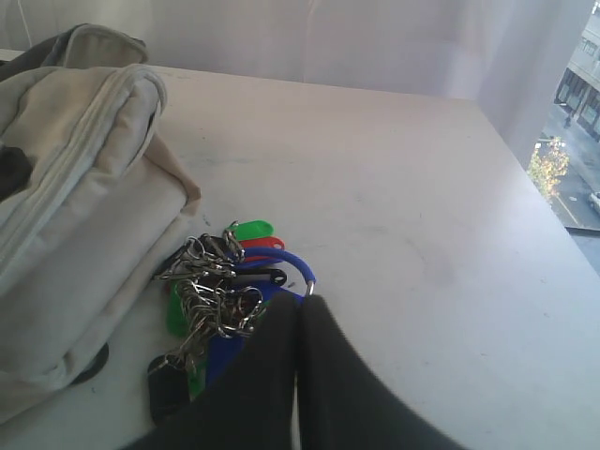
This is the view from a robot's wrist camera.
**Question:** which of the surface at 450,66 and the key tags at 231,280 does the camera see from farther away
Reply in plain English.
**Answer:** I think the surface at 450,66.

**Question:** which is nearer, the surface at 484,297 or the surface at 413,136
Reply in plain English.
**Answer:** the surface at 484,297

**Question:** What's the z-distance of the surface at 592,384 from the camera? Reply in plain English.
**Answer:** Somewhere near 0.31 m.

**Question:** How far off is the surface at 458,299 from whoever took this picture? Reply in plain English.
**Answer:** Approximately 0.36 m.

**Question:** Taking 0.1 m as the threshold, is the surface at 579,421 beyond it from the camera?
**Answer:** yes

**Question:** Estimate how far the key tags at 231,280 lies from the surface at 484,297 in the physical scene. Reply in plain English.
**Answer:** They're about 0.20 m apart.

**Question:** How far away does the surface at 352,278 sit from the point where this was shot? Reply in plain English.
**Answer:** Looks like 0.37 m.

